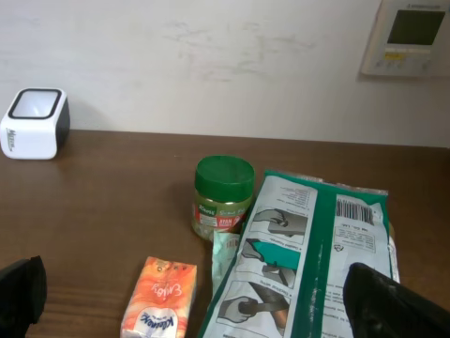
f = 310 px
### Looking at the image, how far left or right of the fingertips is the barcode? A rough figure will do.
right: 17 cm

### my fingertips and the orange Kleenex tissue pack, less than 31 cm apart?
yes

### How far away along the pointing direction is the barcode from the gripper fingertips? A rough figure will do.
20 cm

